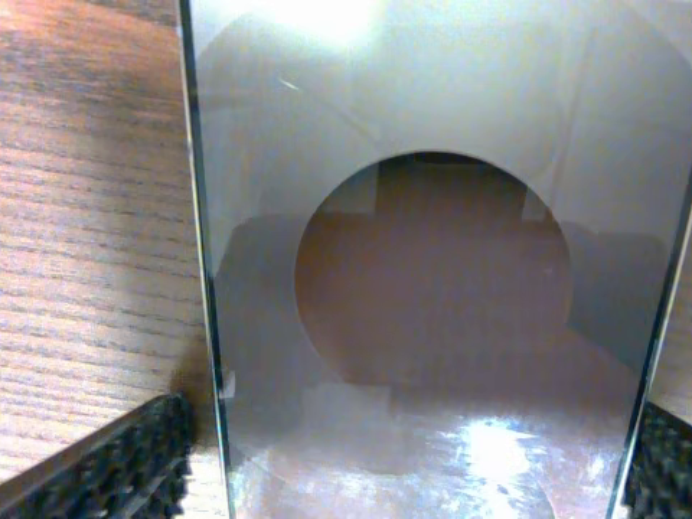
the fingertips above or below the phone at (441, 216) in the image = below
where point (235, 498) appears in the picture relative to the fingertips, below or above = below
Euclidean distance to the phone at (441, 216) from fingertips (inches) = 1.8
